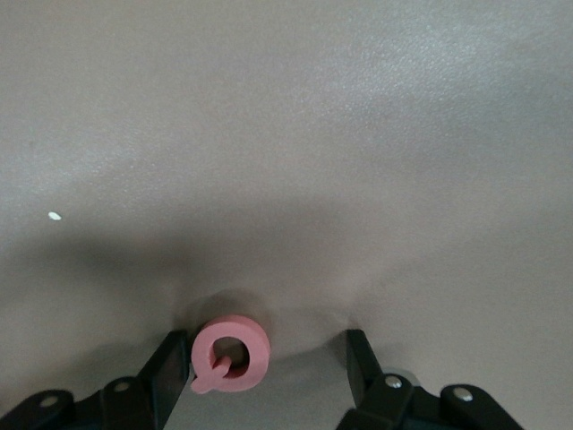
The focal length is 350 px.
Estimate the distance between the camera and the surface at 27,140. Answer in centimeters. Roughly is fine.
=> 14 cm.
Need the closer of the surface at 336,18 and the surface at 303,375 to the camera.
=> The surface at 336,18.
camera to the surface at 16,220 distance pls
Answer in centimeters. Roughly is fine.
=> 15 cm.
Estimate depth: the surface at 6,321. Answer in centimeters. Roughly is fine.
=> 15 cm.
Looking at this photo, what's the depth of the surface at 146,142? Answer in centimeters. Roughly is fine.
=> 14 cm.
The surface at 400,219 — depth? Answer in centimeters. Roughly is fine.
=> 14 cm.
